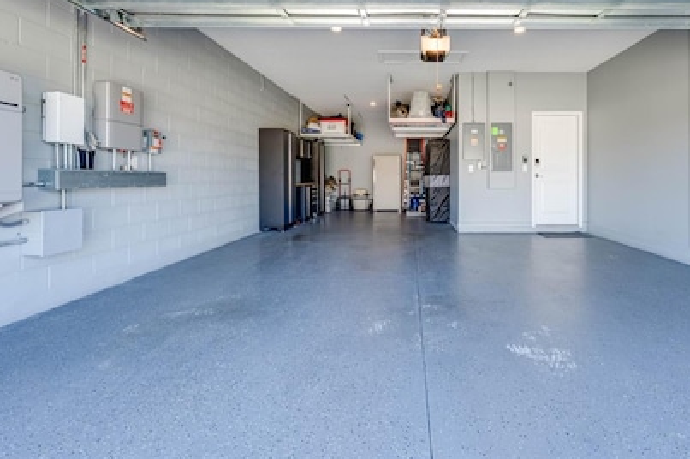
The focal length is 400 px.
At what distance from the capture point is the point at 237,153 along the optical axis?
693 cm

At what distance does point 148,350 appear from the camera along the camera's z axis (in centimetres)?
276

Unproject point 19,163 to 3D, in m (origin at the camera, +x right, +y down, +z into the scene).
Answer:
(-2.13, -0.48, 3.08)

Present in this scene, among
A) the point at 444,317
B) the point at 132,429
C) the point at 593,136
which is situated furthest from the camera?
the point at 593,136

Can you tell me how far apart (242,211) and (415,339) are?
526 cm

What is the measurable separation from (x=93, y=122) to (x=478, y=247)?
4.79m

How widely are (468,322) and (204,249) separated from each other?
4.23 metres

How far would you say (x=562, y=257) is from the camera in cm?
484

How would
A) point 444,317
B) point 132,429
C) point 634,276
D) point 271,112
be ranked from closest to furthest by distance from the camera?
point 132,429, point 444,317, point 634,276, point 271,112

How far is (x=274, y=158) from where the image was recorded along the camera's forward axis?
7904mm

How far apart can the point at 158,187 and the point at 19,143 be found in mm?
1847

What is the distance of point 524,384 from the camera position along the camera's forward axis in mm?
1983

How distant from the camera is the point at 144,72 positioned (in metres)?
4.60

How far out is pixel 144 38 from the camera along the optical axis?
14.5 feet

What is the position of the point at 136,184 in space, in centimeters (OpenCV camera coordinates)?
(-196, -49, 427)

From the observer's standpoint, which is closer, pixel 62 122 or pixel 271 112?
pixel 62 122

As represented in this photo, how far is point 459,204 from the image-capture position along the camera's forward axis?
287 inches

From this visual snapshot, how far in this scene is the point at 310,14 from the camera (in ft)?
11.6

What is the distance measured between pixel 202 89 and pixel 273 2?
2.75 meters

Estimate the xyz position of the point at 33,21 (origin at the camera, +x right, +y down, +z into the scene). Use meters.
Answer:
(-2.32, -1.63, 3.34)

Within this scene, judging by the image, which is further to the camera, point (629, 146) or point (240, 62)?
point (240, 62)

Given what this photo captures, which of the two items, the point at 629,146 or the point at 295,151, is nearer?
the point at 629,146

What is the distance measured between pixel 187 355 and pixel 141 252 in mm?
2461
